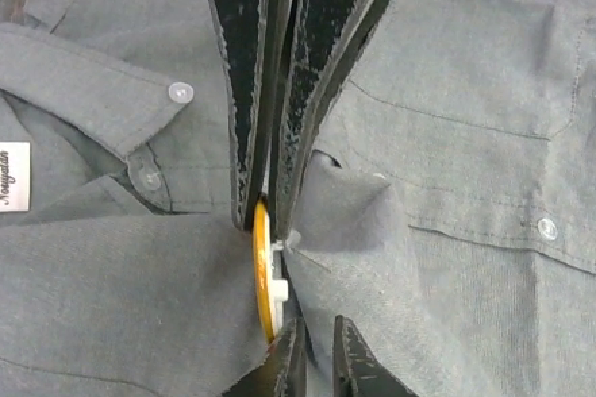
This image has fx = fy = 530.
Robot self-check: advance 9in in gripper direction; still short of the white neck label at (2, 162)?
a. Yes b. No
b.
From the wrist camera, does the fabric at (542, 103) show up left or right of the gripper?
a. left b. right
b.
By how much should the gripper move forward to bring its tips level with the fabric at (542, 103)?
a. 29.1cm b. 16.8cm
b.
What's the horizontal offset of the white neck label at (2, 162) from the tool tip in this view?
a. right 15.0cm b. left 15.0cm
b.
